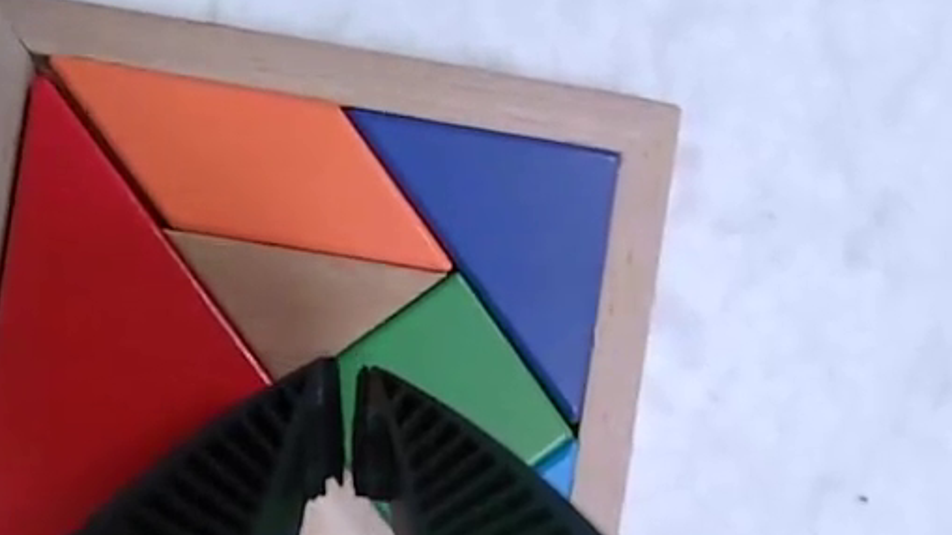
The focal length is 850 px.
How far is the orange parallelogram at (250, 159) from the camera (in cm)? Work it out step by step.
Physical size ≈ 2.5 cm
Edges: (237, 238), (263, 92)
Size in pixels = √((263 - 237)² + (238 - 92)²) = 148 px
Distance from the camera = focal length · physical size / size in pixels = 850 · 2.5 / 148 = 14.4 cm
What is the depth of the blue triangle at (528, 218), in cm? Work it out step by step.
Physical size ≈ 3.3 cm
Edges: (457, 271), (615, 155)
Size in pixels = √((615 - 457)² + (271 - 155)²) = 196 px
Distance from the camera = focal length · physical size / size in pixels = 850 · 3.3 / 196 = 14.3 cm
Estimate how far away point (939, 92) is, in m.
0.153
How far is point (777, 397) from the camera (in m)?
0.151
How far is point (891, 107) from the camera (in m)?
0.152
